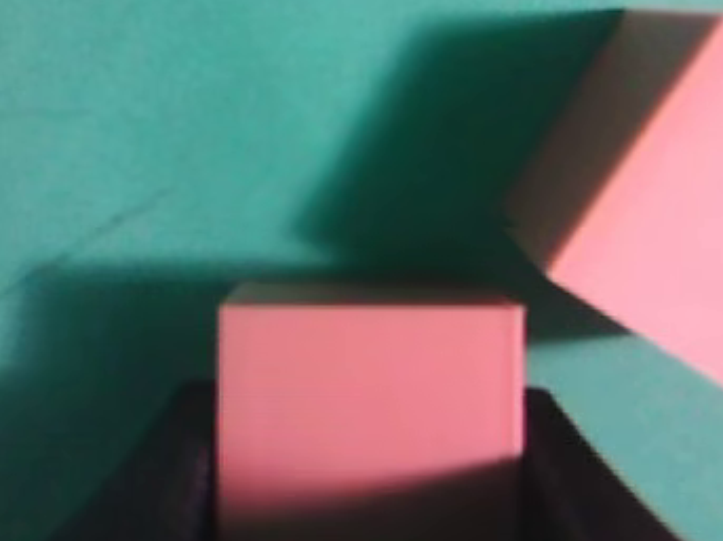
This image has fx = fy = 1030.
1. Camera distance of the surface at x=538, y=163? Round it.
0.12 metres
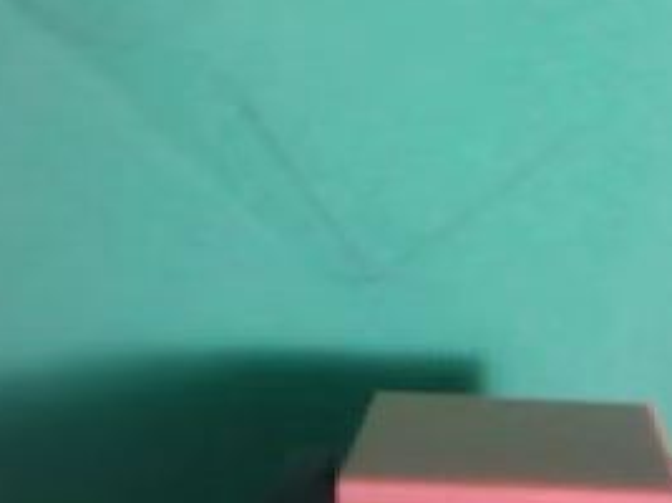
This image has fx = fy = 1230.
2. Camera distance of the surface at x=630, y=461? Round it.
0.11 metres
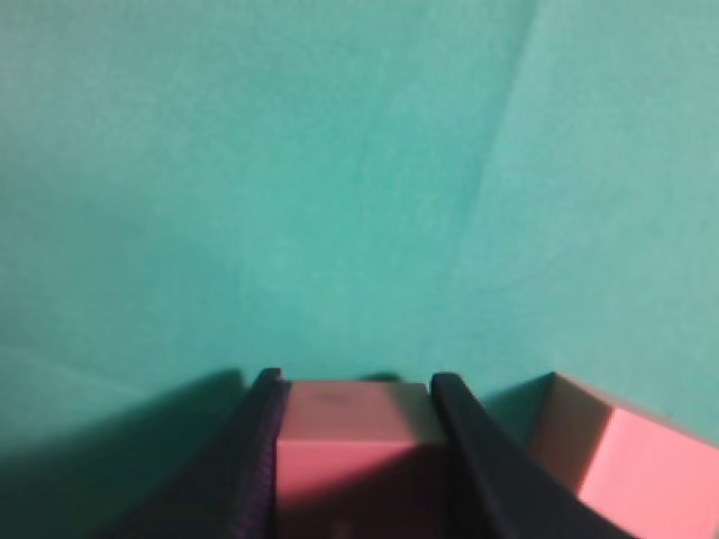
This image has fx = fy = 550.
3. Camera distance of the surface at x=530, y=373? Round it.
0.14 metres
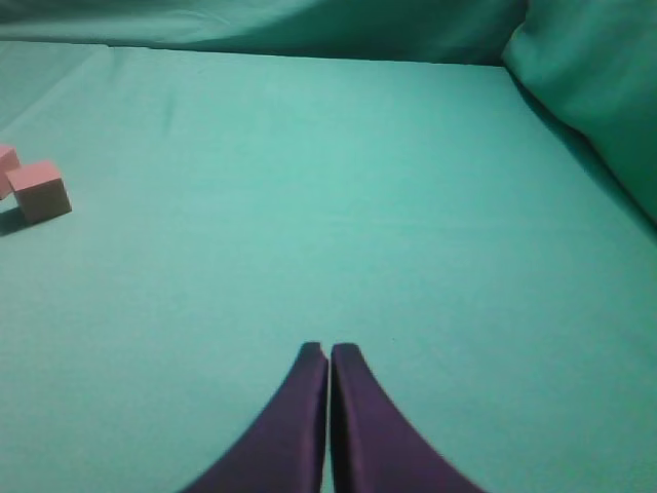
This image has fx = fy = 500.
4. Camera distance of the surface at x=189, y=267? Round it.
0.33 metres
